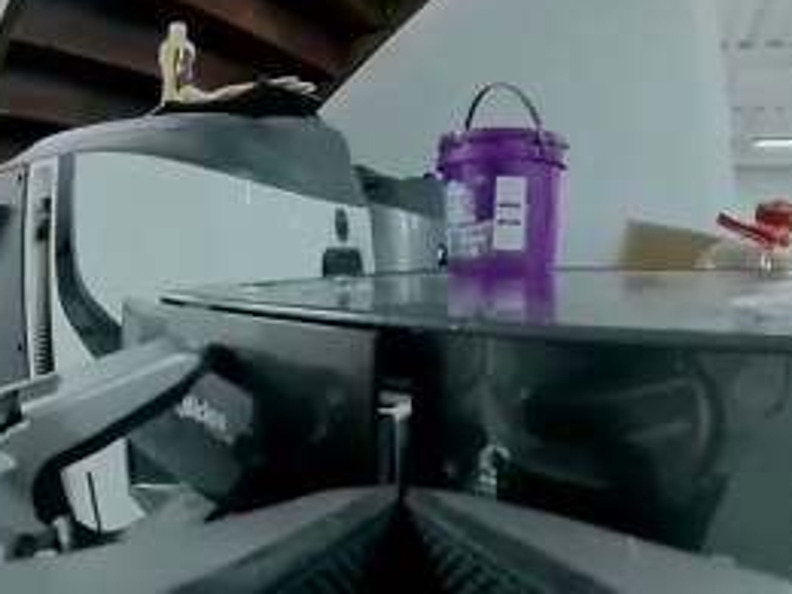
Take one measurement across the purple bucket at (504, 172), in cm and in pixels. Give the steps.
True size ≈ 13.9 cm
Edges: (443, 181), (558, 181)
Size in the image = 558 − 443 = 115 px
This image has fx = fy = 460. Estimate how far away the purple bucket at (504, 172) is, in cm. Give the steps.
Distance = focal length × true size ÷ size in the image = 460 × 13.9 ÷ 115 = 55.6 cm
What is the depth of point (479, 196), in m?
0.52
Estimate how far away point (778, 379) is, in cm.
10.8
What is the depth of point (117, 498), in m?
0.49
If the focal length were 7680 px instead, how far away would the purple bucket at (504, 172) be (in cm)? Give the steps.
Distance = focal length × true size ÷ size in the image = 7680 × 13.9 ÷ 115 = 928.3 cm
